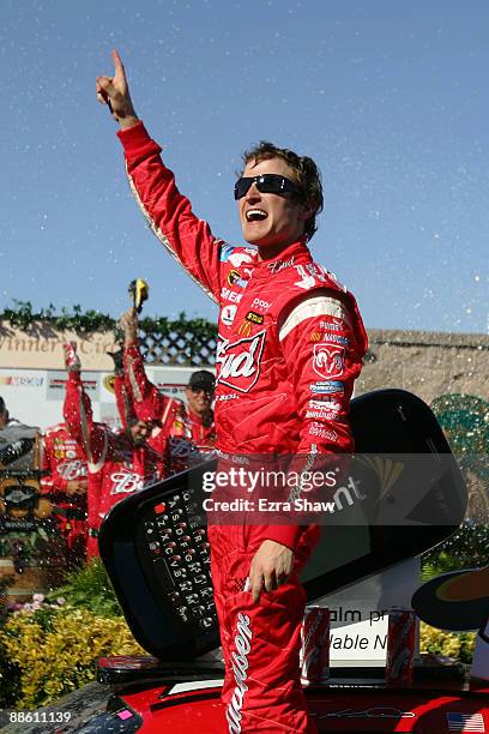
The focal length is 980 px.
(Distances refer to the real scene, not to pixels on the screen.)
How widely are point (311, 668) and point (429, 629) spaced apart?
4.63 ft

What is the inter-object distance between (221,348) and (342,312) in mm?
356

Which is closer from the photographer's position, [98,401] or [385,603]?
[385,603]

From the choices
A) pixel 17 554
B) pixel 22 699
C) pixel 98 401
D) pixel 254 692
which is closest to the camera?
pixel 254 692

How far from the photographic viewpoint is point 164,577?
270 cm

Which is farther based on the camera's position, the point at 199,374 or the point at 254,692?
the point at 199,374

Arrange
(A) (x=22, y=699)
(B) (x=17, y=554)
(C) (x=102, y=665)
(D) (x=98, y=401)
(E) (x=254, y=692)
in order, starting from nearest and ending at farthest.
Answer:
(E) (x=254, y=692)
(C) (x=102, y=665)
(A) (x=22, y=699)
(B) (x=17, y=554)
(D) (x=98, y=401)

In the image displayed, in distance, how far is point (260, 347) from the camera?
94.3 inches

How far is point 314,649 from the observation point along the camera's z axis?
2.63 meters

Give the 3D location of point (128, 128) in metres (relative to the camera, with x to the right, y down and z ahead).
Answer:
(-0.33, -0.68, 2.80)

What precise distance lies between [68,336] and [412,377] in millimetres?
4173

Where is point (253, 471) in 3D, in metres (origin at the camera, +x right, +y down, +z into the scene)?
(0.02, 0.25, 2.37)

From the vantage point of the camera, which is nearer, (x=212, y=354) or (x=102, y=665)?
(x=102, y=665)

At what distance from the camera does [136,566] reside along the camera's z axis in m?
2.68

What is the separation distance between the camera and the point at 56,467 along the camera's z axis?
746 cm

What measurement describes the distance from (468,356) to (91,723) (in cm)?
630

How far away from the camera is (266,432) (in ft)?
7.73

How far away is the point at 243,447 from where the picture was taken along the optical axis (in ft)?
7.86

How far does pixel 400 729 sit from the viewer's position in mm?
2336

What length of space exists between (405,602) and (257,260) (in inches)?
40.3

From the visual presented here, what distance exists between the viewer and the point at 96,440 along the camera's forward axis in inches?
275

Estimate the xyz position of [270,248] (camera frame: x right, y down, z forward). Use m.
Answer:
(0.07, -0.31, 2.59)

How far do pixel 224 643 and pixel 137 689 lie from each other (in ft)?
1.18
